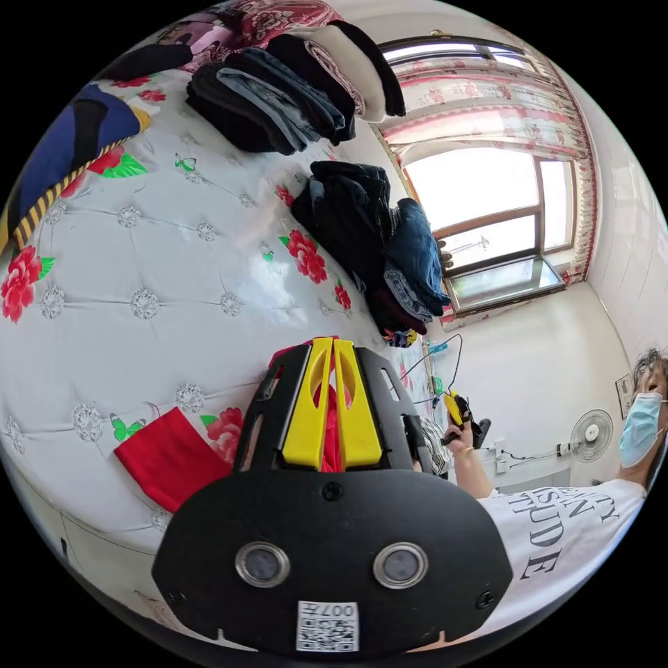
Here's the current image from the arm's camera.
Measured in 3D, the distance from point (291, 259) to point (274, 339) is 207 mm.
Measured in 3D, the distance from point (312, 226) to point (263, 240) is 202 mm.
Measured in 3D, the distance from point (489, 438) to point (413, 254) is 2175 mm.
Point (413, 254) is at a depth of 562 mm.
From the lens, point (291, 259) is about 428 mm away.
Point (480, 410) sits 1758 mm from the camera.
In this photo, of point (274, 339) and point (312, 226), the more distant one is point (312, 226).
